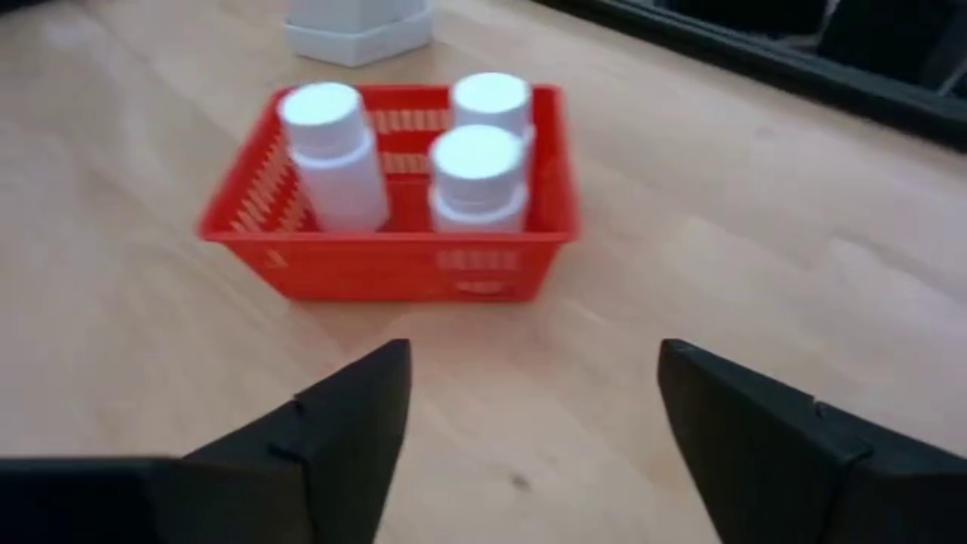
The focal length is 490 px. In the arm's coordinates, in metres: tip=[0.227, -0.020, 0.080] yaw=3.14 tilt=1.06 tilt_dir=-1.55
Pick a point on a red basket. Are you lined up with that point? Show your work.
Red basket: pixel (404, 263)
Spot straight below the gripper: (521, 490)
Error right in the picture ≈ -0.048 m
Error up in the picture ≈ 0.081 m
Picture right, in the arm's axes = (cos(yaw), sin(yaw)) = (cos(3.14), sin(3.14)) = (-1.000, 0.002)
Picture up, in the arm's axes = (-sin(yaw), cos(yaw)) = (-0.002, -1.000)
Move = error right × picture right + error up × picture up = -0.048 × (-1.000, 0.002) + 0.081 × (-0.002, -1.000) = (0.048, -0.081) m
Target = tip + move = (0.227, -0.020) + (0.048, -0.081) = (0.275, -0.101) m
Distance to move = √(0.048² + (-0.081)²) = 0.094 m
Lined up (within 0.02 m)? 0.094 ≥ 0.02, so no
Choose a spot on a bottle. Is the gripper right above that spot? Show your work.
Bottle: pixel (321, 111)
Spot straight below the gripper: (521, 490)
Error right in the picture ≈ -0.086 m
Error up in the picture ≈ 0.142 m
Picture right, in the arm's axes = (cos(yaw), sin(yaw)) = (cos(3.14), sin(3.14)) = (-1.000, 0.002)
Picture up, in the arm's axes = (-sin(yaw), cos(yaw)) = (-0.002, -1.000)
Move = error right × picture right + error up × picture up = -0.086 × (-1.000, 0.002) + 0.142 × (-0.002, -1.000) = (0.086, -0.142) m
Target = tip + move = (0.227, -0.020) + (0.086, -0.142) = (0.313, -0.162) m
Distance to move = √(0.086² + (-0.142)²) = 0.166 m
Lined up (within 0.02 m)? 0.166 ≥ 0.02, so no
